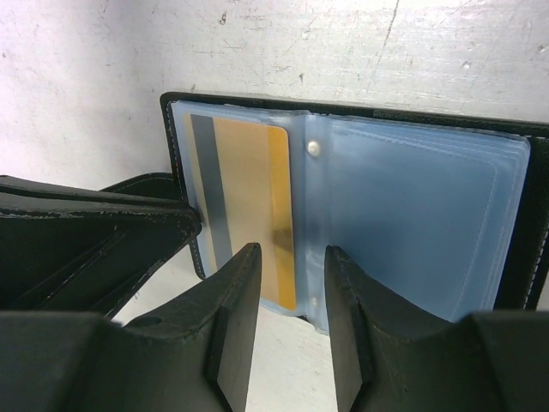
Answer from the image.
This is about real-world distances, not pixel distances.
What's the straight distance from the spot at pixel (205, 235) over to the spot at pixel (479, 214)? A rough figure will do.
approx. 0.13 metres
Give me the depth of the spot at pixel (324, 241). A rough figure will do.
approx. 0.15 metres
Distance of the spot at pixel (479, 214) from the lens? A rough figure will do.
approx. 0.11 metres
